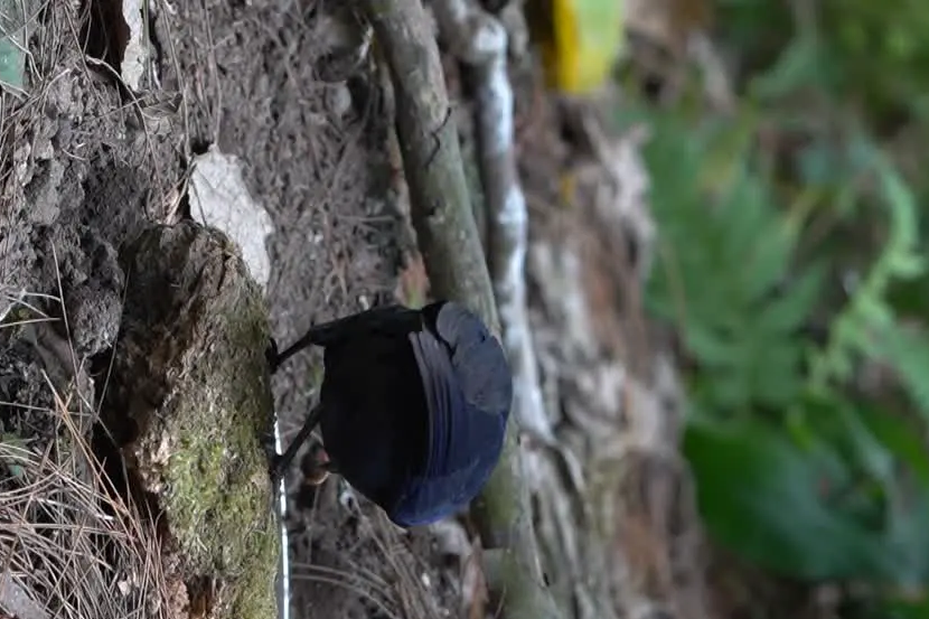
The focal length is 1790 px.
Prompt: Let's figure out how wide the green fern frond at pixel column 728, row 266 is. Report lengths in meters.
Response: It measures about 0.16 m.

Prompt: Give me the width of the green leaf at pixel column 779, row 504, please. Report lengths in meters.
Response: Something like 0.13 m.

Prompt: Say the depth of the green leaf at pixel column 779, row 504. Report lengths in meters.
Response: 1.73 m.

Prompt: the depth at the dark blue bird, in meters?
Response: I'd say 1.03 m.

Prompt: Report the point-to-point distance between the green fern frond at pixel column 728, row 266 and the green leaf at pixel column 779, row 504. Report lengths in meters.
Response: About 0.25 m.

